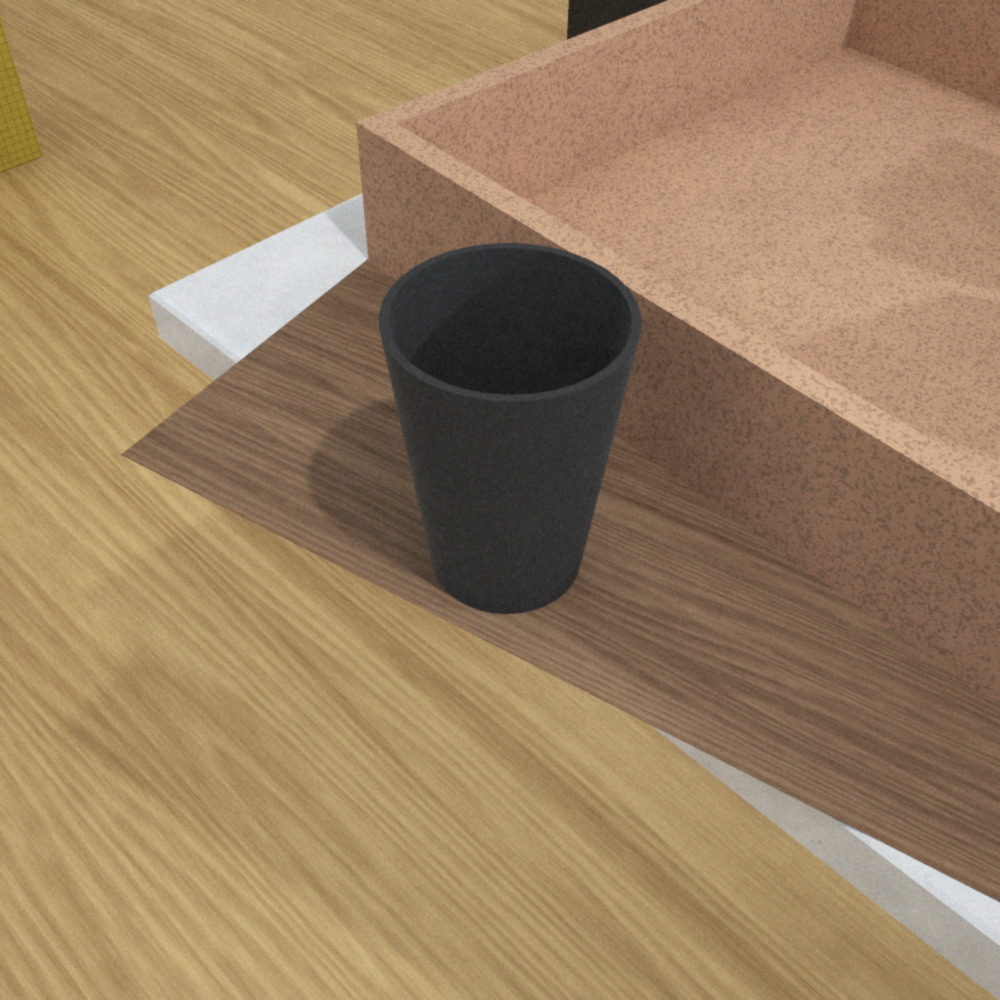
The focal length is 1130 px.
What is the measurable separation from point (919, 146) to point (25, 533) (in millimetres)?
1080

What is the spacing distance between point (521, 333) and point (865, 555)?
0.146 m

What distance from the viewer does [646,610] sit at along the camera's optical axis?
0.419 meters

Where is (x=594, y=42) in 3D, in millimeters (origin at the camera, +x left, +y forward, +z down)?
(-49, 585, -236)

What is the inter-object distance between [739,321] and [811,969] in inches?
26.89

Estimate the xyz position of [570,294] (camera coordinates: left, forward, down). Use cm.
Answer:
(-2.4, 38.7, -7.0)

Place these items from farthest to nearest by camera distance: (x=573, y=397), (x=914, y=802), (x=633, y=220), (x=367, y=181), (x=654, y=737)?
1. (x=654, y=737)
2. (x=633, y=220)
3. (x=367, y=181)
4. (x=914, y=802)
5. (x=573, y=397)

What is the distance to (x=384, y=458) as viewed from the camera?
47.5cm

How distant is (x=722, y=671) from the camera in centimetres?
40.0

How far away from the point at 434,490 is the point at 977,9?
51.5cm

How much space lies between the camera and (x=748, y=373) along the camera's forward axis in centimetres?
40.6

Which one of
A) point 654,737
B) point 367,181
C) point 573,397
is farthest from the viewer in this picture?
point 654,737

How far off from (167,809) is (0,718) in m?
0.217

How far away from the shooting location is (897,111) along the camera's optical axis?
68.7cm

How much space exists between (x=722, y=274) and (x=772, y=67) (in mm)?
216

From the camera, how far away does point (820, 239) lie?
58.8 cm

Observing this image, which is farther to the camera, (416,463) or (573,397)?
(416,463)

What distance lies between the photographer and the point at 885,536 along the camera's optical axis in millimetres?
393

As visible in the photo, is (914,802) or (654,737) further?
(654,737)

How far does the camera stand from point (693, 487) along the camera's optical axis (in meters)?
0.462

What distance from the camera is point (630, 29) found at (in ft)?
1.958

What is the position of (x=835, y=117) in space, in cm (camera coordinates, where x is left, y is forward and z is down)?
(-20.2, 68.1, -23.0)

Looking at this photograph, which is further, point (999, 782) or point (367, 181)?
point (367, 181)
